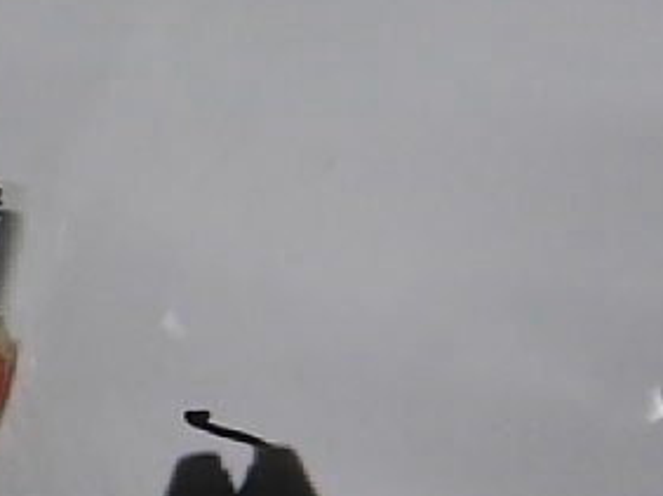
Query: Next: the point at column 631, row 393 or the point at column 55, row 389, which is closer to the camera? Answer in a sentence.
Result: That would be the point at column 631, row 393.
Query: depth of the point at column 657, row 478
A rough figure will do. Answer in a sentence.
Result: Its depth is about 12 inches.
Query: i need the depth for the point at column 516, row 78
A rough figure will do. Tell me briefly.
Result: Depth: 13 inches.
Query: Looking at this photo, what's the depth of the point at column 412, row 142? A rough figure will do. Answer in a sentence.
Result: It's 13 inches away.
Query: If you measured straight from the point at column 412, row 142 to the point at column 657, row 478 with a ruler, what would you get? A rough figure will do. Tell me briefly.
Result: Best guess: 4 inches.
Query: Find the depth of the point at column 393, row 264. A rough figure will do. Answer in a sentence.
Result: The point at column 393, row 264 sits about 13 inches away.
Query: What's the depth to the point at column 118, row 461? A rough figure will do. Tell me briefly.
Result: 15 inches, roughly.
